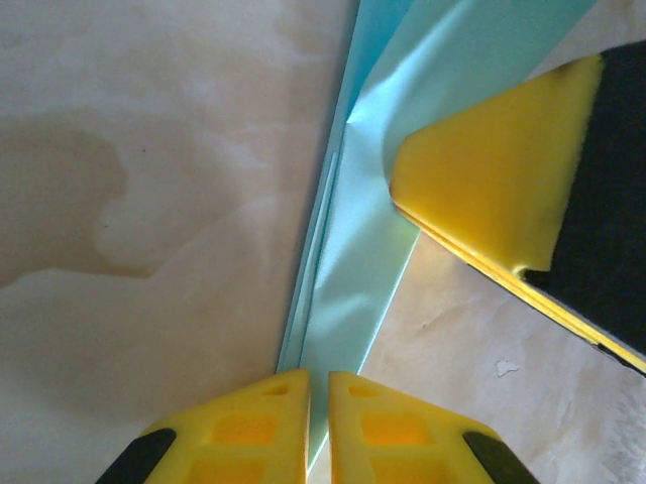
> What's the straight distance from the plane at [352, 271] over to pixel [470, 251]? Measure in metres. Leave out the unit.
0.035
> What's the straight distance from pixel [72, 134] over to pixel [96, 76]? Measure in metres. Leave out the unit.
0.010
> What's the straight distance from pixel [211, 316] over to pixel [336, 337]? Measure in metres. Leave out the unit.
0.033
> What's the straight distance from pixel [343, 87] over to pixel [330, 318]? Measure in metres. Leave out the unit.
0.054
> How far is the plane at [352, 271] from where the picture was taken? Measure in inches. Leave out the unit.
3.9
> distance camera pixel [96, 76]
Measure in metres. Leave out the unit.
0.063
